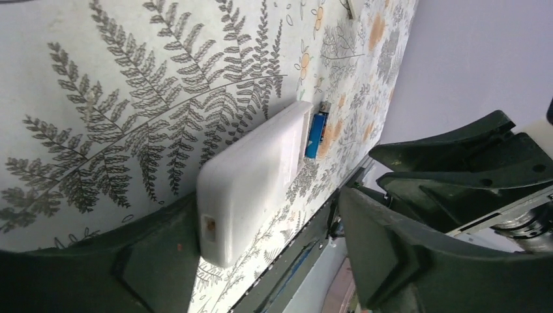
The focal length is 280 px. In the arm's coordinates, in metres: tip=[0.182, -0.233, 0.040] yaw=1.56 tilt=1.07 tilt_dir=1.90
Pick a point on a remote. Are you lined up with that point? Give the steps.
Remote: pixel (254, 173)
Spot straight below the gripper: (263, 190)
Gap right in the image ≈ -0.011 m
Gap up in the image ≈ 0.020 m
Image right, in the arm's axes = (cos(yaw), sin(yaw)) = (cos(1.56), sin(1.56)) = (0.011, 1.000)
Image up, in the arm's axes = (-sin(yaw), cos(yaw)) = (-1.000, 0.011)
Move = gap right × image right + gap up × image up = -0.011 × (0.011, 1.000) + 0.020 × (-1.000, 0.011) = (-0.020, -0.011) m
New position = tip + move = (0.182, -0.233) + (-0.020, -0.011) = (0.162, -0.244) m
Distance to move = √((-0.020)² + (-0.011)²) = 0.023 m
Lined up (within 0.02 m)? 0.023 ≥ 0.02, so no
